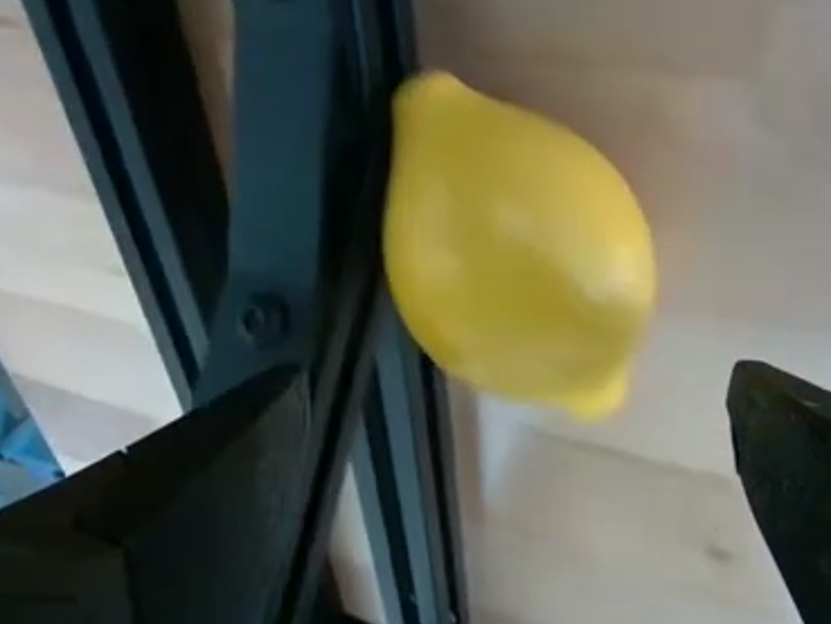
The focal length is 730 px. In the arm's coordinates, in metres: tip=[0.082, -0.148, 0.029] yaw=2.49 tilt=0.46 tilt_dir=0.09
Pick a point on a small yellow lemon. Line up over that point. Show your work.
Small yellow lemon: pixel (519, 273)
Spot straight below the gripper: (502, 380)
Gap right in the picture ≈ -0.001 m
Gap up in the picture ≈ 0.017 m
Picture right, in the arm's axes = (cos(yaw), sin(yaw)) = (cos(2.49), sin(2.49)) = (-0.795, 0.606)
Picture up, in the arm's axes = (-sin(yaw), cos(yaw)) = (-0.606, -0.795)
Move = gap right * picture right + gap up * picture up = -0.001 * (-0.795, 0.606) + 0.017 * (-0.606, -0.795) = (-0.010, -0.014) m
Target = tip + move = (0.082, -0.148) + (-0.010, -0.014) = (0.072, -0.162) m
Distance to move = sqrt((-0.010)^2 + (-0.014)^2) = 0.017 m
Lined up to begin with (within 0.02 m)? 0.017 < 0.02, so yes
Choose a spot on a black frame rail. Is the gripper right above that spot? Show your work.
Black frame rail: pixel (296, 188)
Spot straight below the gripper: (502, 380)
Gap right in the picture ≈ -0.033 m
Gap up in the picture ≈ 0.027 m
Picture right, in the arm's axes = (cos(yaw), sin(yaw)) = (cos(2.49), sin(2.49)) = (-0.795, 0.606)
Picture up, in the arm's axes = (-sin(yaw), cos(yaw)) = (-0.606, -0.795)
Move = gap right * picture right + gap up * picture up = -0.033 * (-0.795, 0.606) + 0.027 * (-0.606, -0.795) = (0.010, -0.041) m
Target = tip + move = (0.082, -0.148) + (0.010, -0.041) = (0.092, -0.189) m
Distance to move = sqrt(0.010^2 + (-0.041)^2) = 0.042 m
Lined up (within 0.02 m)? 0.042 >= 0.02, so no
